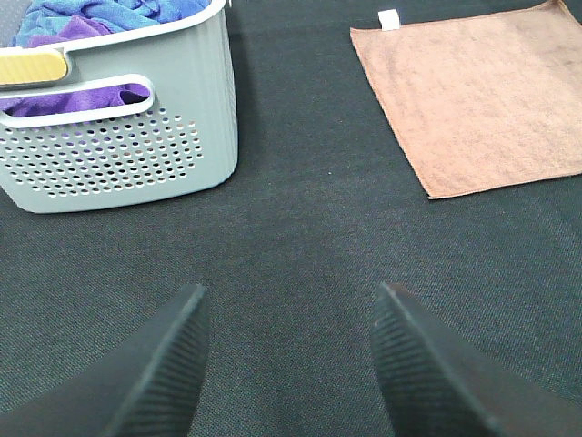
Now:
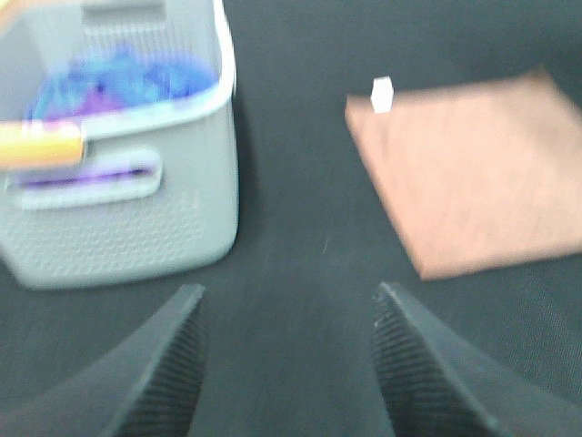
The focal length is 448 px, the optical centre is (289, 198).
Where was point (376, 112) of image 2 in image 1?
[384, 33]
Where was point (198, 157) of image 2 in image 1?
[193, 70]
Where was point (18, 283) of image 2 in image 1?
[18, 205]
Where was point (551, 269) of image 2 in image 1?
[561, 191]
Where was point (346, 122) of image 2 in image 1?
[353, 44]
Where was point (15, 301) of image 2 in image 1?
[15, 225]
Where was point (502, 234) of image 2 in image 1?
[512, 157]
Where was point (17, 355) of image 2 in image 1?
[20, 276]
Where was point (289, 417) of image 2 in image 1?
[292, 332]
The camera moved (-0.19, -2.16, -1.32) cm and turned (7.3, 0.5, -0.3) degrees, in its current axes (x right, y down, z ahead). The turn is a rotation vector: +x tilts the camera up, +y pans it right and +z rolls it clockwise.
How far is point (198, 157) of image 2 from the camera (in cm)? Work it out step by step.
In image 1: (193, 70)
Lens distortion: small
With the camera's turn undone = (193, 70) rotated by (-7.3, -0.5, 0.3) degrees = (192, 129)
Parallax in y = 129 - 157 = -28 px
Pixels from centre = 129 - 198 = -69 px
Depth = (focal length * move down - pixels from centre * move ahead) / parallax = (448 * (-2.16) - (-69) * (-1.32)) / (-28) = (-967.68 - 91.08) / (-28) = -1058.76 / (-28) = 37.8 cm
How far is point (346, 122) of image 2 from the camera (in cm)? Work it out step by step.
In image 1: (353, 44)
Lens distortion: small
With the camera's turn undone = (353, 44) rotated by (-7.3, -0.5, 0.3) degrees = (348, 106)
Parallax in y = 106 - 122 = -16 px
Pixels from centre = 106 - 198 = -92 px
Depth = (focal length * move down - pixels from centre * move ahead) / parallax = (448 * (-2.16) - (-92) * (-1.32)) / (-16) = (-967.68 - 121.44) / (-16) = -1089.12 / (-16) = 68.1 cm
